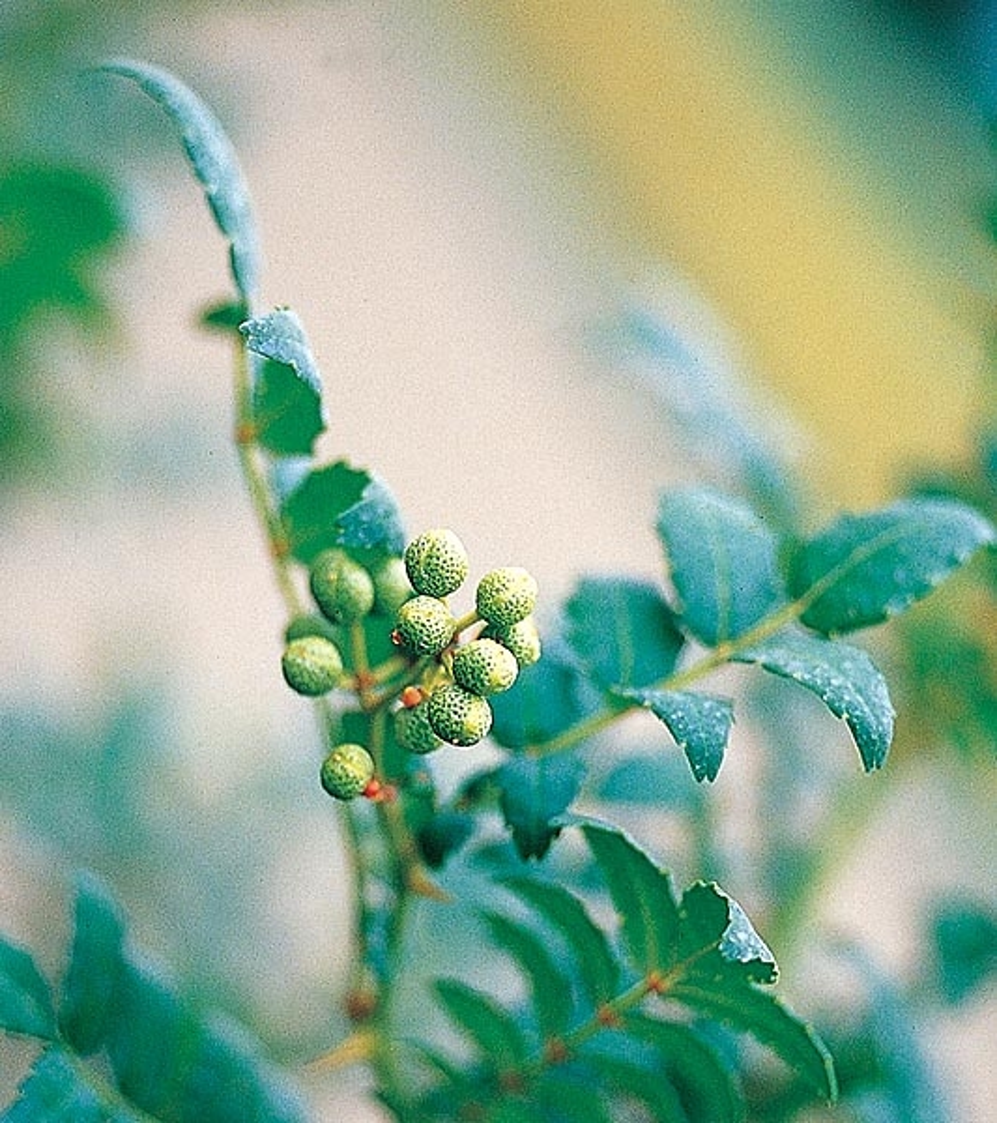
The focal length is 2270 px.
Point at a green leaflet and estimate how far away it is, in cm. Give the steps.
Location: (206, 165)
Edges: (146, 62), (255, 294)
Apparent size = sqrt((255 - 146)**2 + (294 - 62)**2) = 256 px
Real size ~ 1.8 cm
Distance from the camera = focal length * real size / apparent size = 2270 * 1.8 / 256 = 16.0 cm
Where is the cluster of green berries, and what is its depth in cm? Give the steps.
Location: (468, 659)
Edges: (451, 743), (459, 539)
Apparent size = sqrt((459 - 451)**2 + (743 - 539)**2) = 204 px
Real size ~ 1.4 cm
Distance from the camera = focal length * real size / apparent size = 2270 * 1.4 / 204 = 15.6 cm
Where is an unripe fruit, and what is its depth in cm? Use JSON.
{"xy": [341, 586], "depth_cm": 16.0}
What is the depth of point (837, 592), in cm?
17.9
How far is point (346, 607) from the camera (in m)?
0.160
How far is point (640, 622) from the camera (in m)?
0.180
